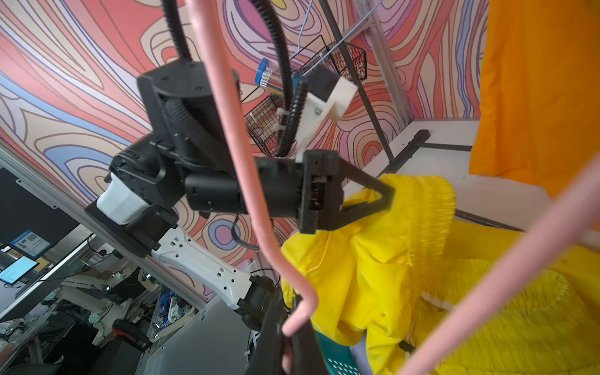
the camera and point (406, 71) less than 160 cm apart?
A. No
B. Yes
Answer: B
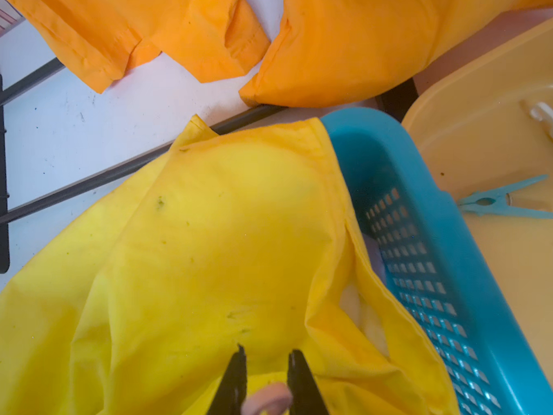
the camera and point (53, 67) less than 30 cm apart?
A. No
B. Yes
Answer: A
